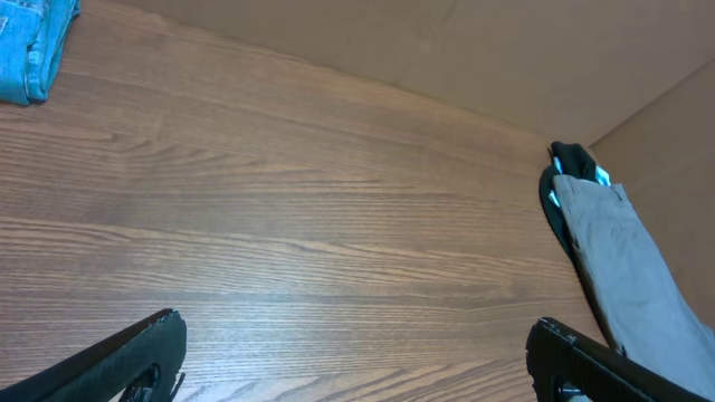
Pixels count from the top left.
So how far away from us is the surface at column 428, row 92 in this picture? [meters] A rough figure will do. 0.78 meters
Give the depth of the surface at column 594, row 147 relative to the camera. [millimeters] 1042 millimeters
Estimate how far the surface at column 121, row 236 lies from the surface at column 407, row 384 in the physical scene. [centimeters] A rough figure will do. 36 centimeters
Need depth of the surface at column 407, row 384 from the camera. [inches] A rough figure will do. 17 inches
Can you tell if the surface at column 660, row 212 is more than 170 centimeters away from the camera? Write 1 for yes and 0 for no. 0
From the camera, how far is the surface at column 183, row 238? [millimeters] 406 millimeters
